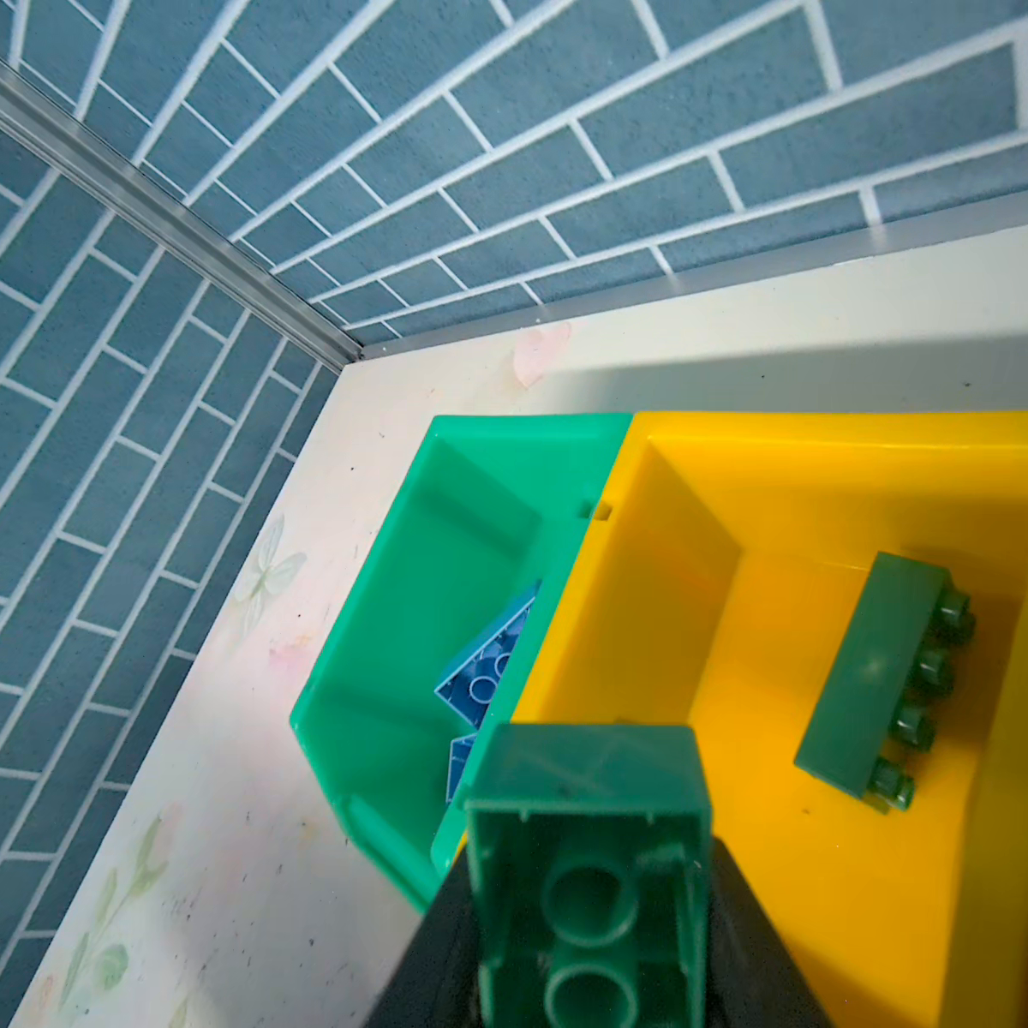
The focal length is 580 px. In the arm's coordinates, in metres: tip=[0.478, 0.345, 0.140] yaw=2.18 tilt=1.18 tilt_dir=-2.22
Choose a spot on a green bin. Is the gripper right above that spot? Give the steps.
Green bin: at (505, 480)
Spot straight below the gripper: (813, 910)
Error right in the image ≈ -0.095 m
Error up in the image ≈ 0.170 m
Image right, in the arm's axes = (cos(yaw), sin(yaw)) = (cos(2.18), sin(2.18)) = (-0.572, 0.820)
Image up, in the arm's axes = (-sin(yaw), cos(yaw)) = (-0.820, -0.572)
Move = error right × image right + error up × image up = -0.095 × (-0.572, 0.820) + 0.170 × (-0.820, -0.572) = (-0.085, -0.175) m
Target = tip + move = (0.478, 0.345) + (-0.085, -0.175) = (0.393, 0.170) m
Length of the move = √((-0.085)² + (-0.175)²) = 0.195 m
Lined up (within 0.02 m)? 0.195 ≥ 0.02, so no
